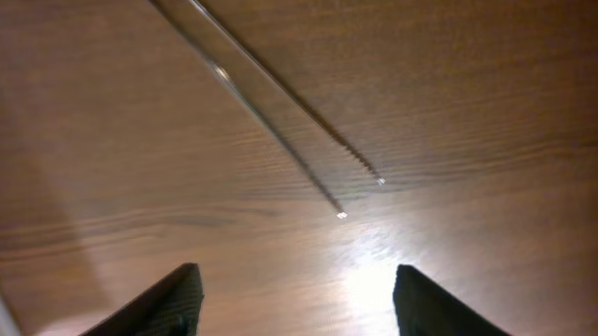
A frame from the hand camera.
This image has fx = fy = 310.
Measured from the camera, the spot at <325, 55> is twenty-four centimetres away.
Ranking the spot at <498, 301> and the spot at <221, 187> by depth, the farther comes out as the spot at <498, 301>.
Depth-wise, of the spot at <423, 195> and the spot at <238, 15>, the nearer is the spot at <238, 15>.
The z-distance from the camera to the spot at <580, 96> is twenty-seven centimetres.
